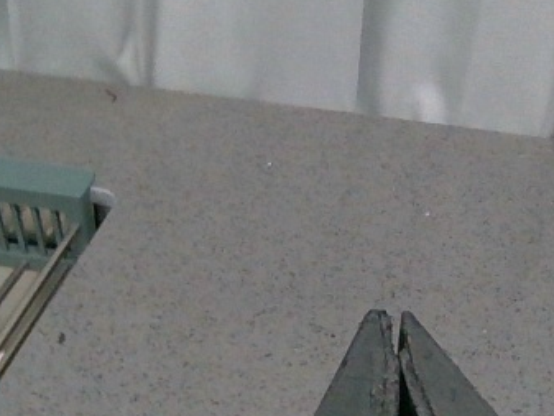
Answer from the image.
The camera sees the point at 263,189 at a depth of 21 inches.
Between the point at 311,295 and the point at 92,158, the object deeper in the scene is the point at 92,158.
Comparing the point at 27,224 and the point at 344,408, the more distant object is the point at 27,224.
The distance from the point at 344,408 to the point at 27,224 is 21 inches.
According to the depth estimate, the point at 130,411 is 14 inches from the camera.
